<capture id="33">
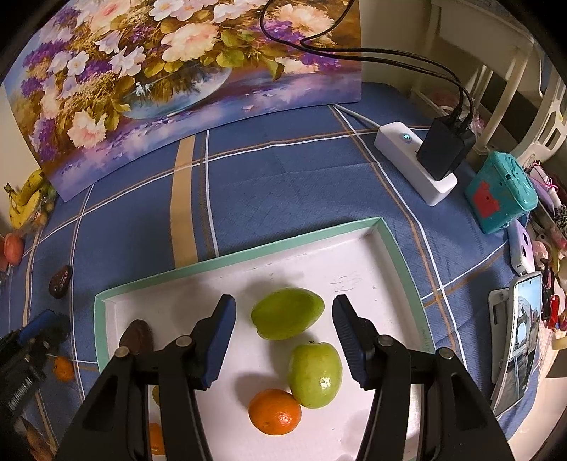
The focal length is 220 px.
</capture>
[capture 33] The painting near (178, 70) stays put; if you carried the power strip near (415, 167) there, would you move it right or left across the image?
Left.

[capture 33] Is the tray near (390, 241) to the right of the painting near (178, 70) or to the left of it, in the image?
Right.

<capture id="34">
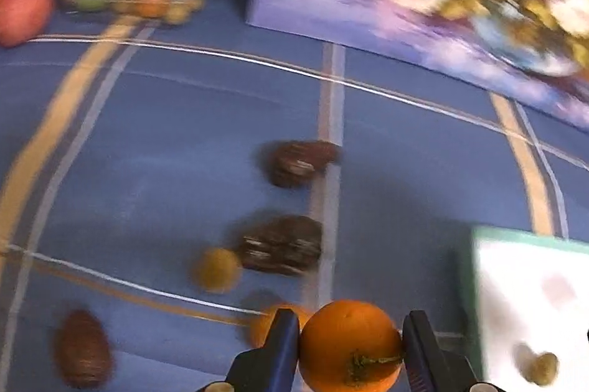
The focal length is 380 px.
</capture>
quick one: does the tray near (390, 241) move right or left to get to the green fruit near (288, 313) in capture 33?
Left.

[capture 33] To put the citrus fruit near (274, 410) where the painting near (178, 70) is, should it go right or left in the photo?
Left.

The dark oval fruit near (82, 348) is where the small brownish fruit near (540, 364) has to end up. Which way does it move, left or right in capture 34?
Left.

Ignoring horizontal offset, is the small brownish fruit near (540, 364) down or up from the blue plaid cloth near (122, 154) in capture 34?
Down.

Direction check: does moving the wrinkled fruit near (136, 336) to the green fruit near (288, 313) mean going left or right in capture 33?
Right.

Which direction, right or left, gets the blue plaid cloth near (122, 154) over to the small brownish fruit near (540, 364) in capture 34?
Right.

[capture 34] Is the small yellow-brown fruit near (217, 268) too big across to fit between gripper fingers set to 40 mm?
No.

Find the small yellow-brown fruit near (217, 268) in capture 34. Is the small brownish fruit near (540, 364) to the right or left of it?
Right.

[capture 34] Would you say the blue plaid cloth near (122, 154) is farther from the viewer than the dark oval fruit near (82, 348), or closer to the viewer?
Farther.

